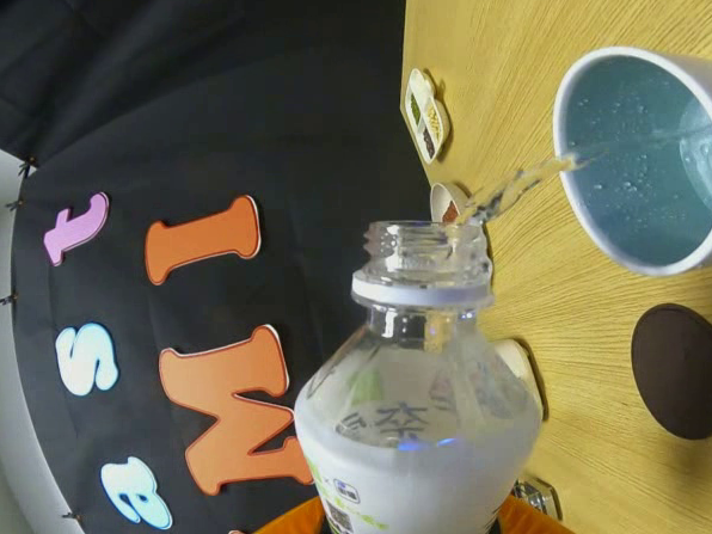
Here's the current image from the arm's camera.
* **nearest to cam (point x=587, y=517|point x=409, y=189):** point x=587, y=517
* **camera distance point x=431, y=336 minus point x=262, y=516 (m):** -0.572
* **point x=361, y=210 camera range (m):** 0.823
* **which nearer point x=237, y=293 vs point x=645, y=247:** point x=645, y=247
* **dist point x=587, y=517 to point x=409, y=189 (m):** 0.751
